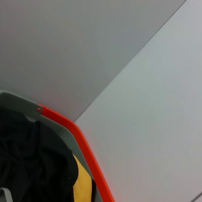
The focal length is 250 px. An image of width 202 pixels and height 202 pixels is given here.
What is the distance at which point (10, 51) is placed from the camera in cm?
60.9

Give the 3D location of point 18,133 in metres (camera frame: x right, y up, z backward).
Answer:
(-0.169, -0.067, -0.531)

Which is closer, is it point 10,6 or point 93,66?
point 10,6

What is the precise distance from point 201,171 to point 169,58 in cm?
29.1

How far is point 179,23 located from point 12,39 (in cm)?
41.5

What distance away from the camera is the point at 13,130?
0.533m

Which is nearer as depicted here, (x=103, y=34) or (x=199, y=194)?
(x=199, y=194)

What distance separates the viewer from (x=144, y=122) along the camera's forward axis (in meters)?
0.606

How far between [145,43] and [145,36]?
0.073 ft

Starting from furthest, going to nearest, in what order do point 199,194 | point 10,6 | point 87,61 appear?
point 87,61, point 10,6, point 199,194

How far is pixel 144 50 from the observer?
28.05 inches

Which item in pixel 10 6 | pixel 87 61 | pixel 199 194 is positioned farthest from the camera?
pixel 87 61

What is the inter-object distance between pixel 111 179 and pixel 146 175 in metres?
0.104

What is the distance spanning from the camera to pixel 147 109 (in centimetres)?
61.9

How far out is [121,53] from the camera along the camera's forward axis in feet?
2.333

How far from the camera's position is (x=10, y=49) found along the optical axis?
0.608 metres

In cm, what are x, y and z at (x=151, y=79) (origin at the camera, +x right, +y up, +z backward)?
(12.9, 5.7, -65.1)

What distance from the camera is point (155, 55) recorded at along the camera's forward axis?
2.211 ft

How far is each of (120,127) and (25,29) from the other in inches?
12.87

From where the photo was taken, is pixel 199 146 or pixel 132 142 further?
pixel 132 142

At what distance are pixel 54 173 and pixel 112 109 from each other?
0.940 feet

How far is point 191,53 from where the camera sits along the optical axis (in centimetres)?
59.4

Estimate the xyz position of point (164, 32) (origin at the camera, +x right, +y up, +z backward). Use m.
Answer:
(0.172, 0.186, -0.684)
